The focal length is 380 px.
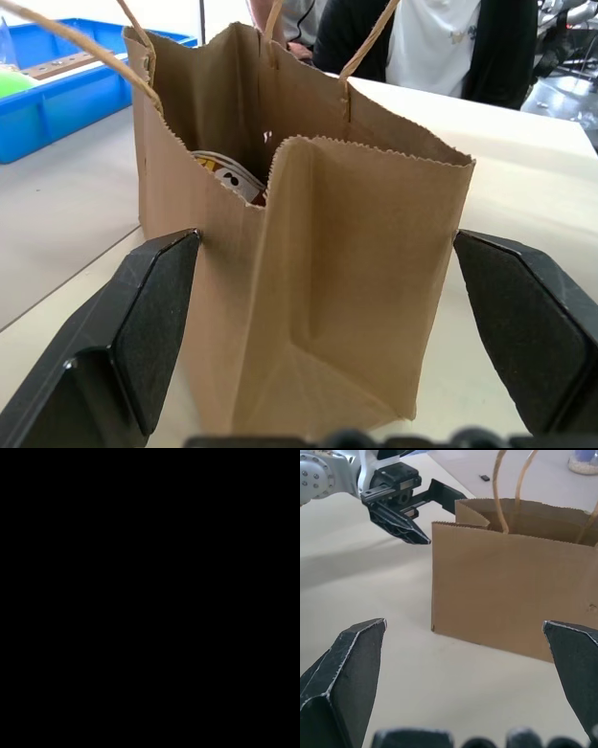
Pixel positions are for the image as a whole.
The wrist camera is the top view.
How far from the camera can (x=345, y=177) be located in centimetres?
10.4

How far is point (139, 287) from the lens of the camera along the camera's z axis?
0.221 feet

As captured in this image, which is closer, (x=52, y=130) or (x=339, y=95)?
(x=339, y=95)

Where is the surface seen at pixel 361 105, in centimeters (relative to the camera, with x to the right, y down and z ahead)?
(2.5, -4.9, 15.7)

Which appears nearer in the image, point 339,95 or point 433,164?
point 433,164

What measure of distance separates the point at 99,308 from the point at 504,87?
1055mm

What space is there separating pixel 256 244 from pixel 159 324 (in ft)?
0.100

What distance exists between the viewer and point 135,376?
0.208 ft

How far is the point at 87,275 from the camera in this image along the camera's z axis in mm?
252

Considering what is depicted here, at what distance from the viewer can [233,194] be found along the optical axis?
94mm

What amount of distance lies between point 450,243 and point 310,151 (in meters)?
0.046

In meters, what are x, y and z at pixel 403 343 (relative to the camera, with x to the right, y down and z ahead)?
(0.036, 0.041, 0.132)

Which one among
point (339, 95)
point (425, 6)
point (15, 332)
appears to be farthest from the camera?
point (425, 6)

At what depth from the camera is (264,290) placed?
4.14 inches

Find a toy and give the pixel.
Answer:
(224, 174)

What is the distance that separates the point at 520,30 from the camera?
0.856 m

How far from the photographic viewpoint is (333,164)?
103 mm
